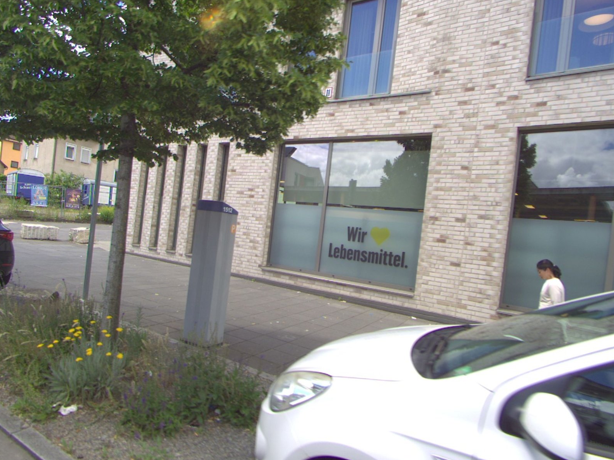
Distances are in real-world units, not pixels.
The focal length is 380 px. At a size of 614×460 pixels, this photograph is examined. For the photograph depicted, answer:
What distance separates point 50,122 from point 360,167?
7.32 metres

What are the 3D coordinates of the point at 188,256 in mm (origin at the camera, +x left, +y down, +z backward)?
(3542, 763, -11224)

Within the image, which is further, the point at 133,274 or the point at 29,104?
the point at 133,274

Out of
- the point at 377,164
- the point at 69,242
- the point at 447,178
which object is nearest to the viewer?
the point at 447,178

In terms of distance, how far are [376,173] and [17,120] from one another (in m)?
6.98

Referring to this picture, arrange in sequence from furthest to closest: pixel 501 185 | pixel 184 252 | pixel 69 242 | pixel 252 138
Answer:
pixel 69 242, pixel 184 252, pixel 501 185, pixel 252 138

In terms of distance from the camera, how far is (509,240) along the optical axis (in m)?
7.24

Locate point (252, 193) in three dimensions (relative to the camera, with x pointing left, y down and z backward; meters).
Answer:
(1.48, -0.94, -10.23)

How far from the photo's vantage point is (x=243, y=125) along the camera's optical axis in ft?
10.9

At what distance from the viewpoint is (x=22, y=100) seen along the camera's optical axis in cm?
282

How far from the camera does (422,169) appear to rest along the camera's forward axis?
8.52 m

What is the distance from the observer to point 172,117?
10.2 feet

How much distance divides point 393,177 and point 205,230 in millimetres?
5505

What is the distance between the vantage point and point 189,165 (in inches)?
453

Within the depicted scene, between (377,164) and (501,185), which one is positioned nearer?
(501,185)

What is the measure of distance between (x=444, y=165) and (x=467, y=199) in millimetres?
817

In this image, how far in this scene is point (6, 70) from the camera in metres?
2.59

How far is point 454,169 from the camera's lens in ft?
25.2

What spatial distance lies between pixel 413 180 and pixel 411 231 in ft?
3.80

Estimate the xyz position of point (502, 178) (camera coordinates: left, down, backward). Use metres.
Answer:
(-3.57, -0.91, -7.21)

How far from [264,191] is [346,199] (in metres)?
2.17

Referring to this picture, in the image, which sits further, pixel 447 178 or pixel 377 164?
pixel 377 164

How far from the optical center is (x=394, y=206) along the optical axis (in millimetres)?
8774
